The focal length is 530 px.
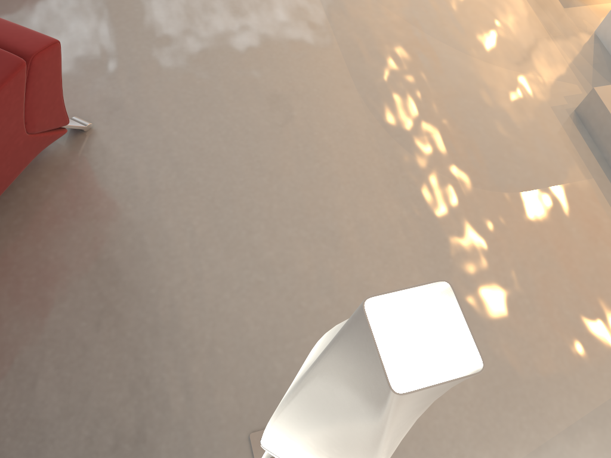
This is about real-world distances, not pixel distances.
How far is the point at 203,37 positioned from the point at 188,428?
221 centimetres

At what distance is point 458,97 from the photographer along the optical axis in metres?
3.17

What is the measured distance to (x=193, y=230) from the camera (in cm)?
257

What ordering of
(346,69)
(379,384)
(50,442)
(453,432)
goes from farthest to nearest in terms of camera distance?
(346,69), (453,432), (50,442), (379,384)

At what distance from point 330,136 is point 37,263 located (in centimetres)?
160

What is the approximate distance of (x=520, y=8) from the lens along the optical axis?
3613mm

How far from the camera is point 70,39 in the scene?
306 centimetres

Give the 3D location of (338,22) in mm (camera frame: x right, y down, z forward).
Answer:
(210, -1313, 3360)

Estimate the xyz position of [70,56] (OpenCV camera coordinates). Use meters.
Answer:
(-1.33, -0.98, 3.00)

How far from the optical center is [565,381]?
2420mm

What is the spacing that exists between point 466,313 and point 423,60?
1637 mm

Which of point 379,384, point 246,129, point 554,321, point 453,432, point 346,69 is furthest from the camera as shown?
point 346,69

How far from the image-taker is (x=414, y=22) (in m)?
3.44

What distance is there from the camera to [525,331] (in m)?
2.51

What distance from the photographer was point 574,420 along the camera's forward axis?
2.34 meters

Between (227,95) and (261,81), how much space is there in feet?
0.74

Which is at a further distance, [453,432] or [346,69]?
[346,69]

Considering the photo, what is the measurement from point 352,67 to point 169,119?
1.14 meters

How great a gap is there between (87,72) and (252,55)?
937 mm

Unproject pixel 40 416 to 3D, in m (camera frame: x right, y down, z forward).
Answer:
(-1.06, 0.75, 2.12)

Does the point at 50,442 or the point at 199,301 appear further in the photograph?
the point at 199,301

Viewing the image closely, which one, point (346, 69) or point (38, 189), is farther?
point (346, 69)

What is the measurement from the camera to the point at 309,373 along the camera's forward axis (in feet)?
2.44
